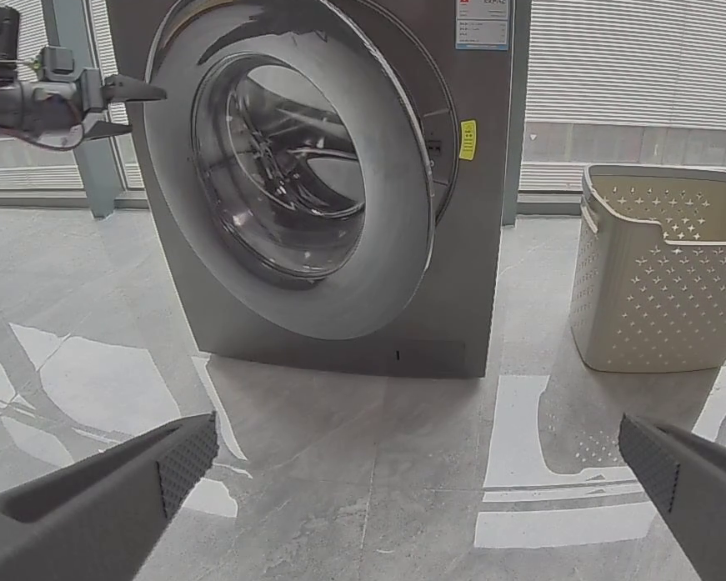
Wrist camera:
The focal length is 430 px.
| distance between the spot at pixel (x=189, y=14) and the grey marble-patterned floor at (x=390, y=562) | 785 millimeters |
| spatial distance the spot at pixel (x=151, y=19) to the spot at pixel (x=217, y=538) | 753 millimeters |
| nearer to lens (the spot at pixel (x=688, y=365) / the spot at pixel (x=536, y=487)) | The spot at pixel (x=536, y=487) |
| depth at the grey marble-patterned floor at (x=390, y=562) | 568 millimeters |
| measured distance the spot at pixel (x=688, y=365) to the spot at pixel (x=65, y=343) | 1375 millimeters |
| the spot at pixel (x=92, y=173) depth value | 1426 millimeters |
